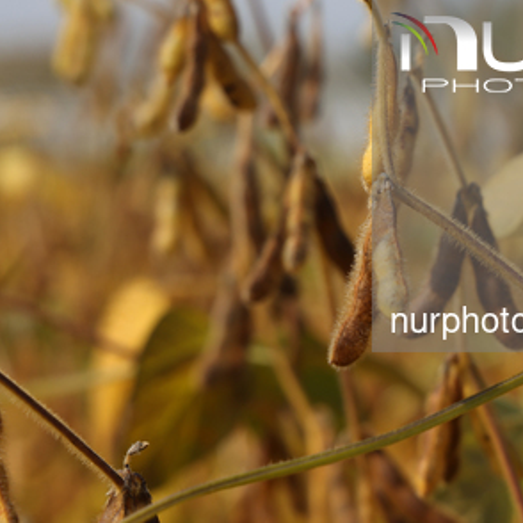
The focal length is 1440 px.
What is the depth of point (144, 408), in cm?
50.0
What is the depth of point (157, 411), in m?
0.504
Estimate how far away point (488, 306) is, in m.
0.337
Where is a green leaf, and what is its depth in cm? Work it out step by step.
Location: (216, 404)
Edge pixels: (132, 411), (329, 367)
Apparent span = √((329 − 132)² + (411 − 367)²) = 202 px
Real span ≈ 7.2 cm
Depth = focal length × real span ÷ apparent span = 1440 × 7.2 ÷ 202 = 51.3 cm
